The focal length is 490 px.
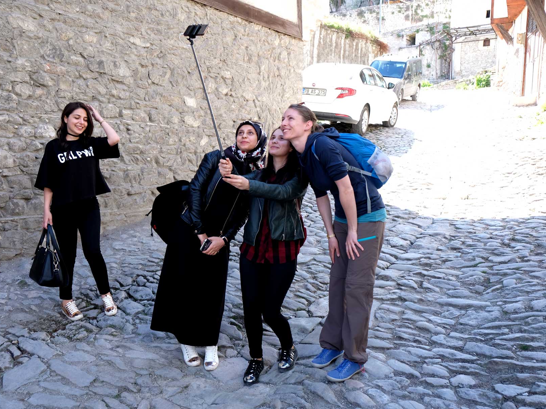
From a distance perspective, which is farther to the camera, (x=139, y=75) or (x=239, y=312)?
(x=139, y=75)

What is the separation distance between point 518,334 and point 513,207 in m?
4.03

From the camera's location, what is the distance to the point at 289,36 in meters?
9.03

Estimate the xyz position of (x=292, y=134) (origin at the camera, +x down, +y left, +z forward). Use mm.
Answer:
(-418, -116, 2953)

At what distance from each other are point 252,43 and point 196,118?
188 centimetres

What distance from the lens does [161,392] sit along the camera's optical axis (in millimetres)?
3057

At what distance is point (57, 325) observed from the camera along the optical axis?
3.83 metres

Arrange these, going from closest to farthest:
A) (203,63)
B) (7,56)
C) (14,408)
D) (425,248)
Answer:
(14,408)
(7,56)
(425,248)
(203,63)

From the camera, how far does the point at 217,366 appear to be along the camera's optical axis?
3382 mm

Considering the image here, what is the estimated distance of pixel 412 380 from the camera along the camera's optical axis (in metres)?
3.13

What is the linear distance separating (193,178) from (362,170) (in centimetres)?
104

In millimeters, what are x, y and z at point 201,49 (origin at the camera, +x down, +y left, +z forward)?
(-2222, 1022, 7025)

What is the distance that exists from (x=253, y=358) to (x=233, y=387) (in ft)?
0.74

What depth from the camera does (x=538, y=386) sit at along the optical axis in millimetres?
2863

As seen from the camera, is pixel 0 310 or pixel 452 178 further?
pixel 452 178

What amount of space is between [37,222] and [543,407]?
462cm

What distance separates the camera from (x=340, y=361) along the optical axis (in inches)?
128

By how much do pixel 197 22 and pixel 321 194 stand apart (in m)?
4.78

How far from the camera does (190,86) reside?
273 inches

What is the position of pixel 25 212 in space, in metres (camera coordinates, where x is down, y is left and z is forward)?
(0.08, 2.50, 4.91)

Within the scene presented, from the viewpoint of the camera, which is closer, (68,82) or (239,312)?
(239,312)

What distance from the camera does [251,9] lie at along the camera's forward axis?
7.89 meters

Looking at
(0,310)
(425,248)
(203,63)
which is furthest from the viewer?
(203,63)
